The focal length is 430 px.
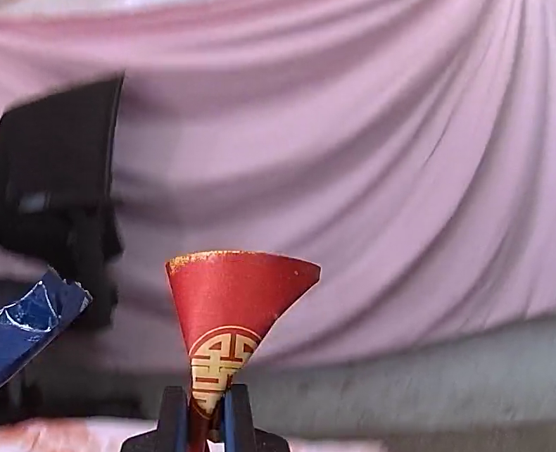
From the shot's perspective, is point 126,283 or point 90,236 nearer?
point 90,236

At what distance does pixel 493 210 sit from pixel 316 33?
589mm

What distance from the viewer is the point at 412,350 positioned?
3.563 feet

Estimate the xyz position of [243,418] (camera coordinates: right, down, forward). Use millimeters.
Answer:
(-7, 46, 96)

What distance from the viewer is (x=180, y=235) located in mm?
1041

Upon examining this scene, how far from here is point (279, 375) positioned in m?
1.116

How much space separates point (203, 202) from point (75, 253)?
0.379m

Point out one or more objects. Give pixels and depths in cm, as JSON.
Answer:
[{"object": "gold emblem", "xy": [217, 367], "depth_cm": 11.0}]

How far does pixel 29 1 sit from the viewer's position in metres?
1.046

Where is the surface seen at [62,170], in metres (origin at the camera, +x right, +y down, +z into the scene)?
(-0.488, -0.141, 0.906)

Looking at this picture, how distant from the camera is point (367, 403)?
3.638 ft

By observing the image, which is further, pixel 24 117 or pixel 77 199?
pixel 24 117

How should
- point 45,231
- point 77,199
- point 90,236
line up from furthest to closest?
1. point 45,231
2. point 90,236
3. point 77,199

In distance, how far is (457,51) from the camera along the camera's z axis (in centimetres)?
96.5

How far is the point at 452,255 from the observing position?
0.986m

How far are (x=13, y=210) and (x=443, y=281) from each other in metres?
1.086

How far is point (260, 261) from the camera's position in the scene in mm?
114

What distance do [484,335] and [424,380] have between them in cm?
21.1
